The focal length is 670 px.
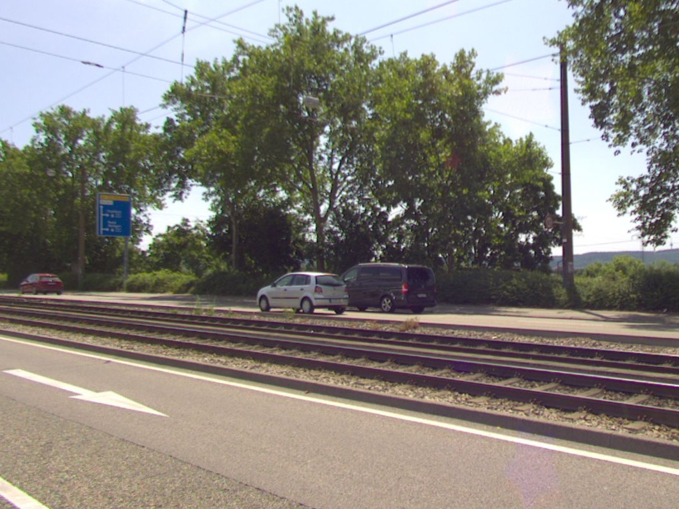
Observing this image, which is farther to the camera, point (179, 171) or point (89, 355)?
point (179, 171)

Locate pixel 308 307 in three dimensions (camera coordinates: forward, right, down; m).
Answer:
(23.21, -0.97, 1.77)

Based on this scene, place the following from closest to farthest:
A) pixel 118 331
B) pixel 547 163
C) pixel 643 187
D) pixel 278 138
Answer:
pixel 118 331 → pixel 643 187 → pixel 547 163 → pixel 278 138

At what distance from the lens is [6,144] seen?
64.8 metres

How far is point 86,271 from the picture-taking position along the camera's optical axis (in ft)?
243

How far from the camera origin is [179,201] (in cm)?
5110

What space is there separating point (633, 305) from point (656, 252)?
274 centimetres

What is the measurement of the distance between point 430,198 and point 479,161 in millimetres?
3645

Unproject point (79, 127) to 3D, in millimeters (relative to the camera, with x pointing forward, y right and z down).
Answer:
(65862, -23394, -11364)

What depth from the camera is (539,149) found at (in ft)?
105

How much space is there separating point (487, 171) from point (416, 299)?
40.5 feet

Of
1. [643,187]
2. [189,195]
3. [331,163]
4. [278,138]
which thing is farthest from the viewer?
[189,195]

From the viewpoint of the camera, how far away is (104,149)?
6484 cm

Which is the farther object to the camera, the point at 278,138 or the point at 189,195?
the point at 189,195

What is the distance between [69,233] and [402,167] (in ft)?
144

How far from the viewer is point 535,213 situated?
129ft

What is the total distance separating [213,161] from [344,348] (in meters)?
24.8

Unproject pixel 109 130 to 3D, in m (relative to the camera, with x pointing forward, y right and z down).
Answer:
(67.60, -21.33, -11.43)

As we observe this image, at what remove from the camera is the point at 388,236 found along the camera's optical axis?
42062mm

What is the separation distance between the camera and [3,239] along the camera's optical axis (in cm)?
7561

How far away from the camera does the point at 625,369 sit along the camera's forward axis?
379 inches

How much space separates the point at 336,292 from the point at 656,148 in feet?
49.5

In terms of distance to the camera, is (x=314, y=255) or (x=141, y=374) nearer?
(x=141, y=374)
